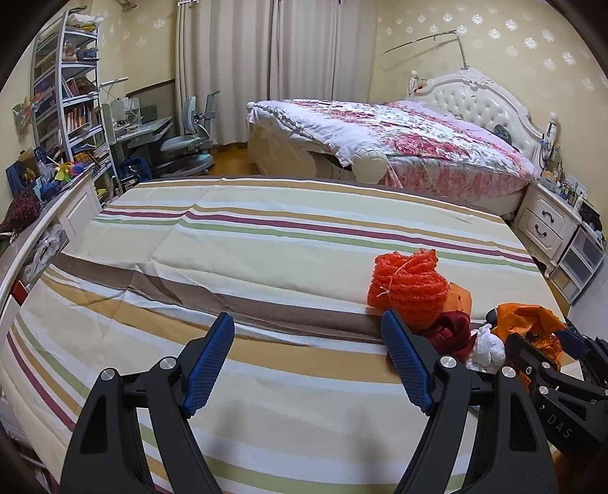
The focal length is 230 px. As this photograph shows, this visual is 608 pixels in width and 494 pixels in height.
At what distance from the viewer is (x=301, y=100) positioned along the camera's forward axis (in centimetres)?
152.2

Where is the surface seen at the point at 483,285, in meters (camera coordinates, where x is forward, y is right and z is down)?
(0.207, 0.200, 0.034)

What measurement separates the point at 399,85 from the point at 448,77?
83.8cm

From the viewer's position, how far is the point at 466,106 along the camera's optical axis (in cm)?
156.1

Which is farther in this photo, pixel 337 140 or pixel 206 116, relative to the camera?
pixel 206 116

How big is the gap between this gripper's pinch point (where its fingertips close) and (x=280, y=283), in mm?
82

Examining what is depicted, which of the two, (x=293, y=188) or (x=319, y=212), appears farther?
(x=293, y=188)

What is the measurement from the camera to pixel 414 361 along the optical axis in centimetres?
7.5

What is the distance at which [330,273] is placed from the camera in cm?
22.0

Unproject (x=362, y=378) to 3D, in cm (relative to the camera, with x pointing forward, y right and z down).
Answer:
(14.4, 3.8, 8.6)

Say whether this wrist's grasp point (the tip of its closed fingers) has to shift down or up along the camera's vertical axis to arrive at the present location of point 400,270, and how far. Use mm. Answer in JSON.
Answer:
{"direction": "up", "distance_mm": 24}

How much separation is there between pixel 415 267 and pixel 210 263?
18.8cm

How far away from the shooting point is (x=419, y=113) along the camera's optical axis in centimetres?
175.9

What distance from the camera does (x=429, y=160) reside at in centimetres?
64.1

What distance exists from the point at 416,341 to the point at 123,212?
1.447 ft

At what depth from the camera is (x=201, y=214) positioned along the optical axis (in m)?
0.292

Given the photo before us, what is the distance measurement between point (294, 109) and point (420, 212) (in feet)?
3.250

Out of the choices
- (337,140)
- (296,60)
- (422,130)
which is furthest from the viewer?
(296,60)

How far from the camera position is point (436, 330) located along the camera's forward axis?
5.93 inches

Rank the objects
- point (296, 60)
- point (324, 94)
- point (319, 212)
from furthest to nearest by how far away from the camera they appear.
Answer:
point (324, 94)
point (296, 60)
point (319, 212)

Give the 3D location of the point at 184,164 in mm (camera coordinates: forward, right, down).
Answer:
(1924, -1196, -884)

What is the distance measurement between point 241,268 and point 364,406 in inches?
6.43

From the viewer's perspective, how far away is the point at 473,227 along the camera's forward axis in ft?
0.959

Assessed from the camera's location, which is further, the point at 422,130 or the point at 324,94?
the point at 324,94

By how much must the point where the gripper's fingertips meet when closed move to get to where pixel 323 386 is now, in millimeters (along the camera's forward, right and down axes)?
(9, 11, 54)

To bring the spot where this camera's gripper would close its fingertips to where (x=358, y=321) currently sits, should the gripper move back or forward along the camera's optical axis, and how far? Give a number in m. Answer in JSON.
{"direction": "forward", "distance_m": 0.049}

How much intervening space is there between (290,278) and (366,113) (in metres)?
1.295
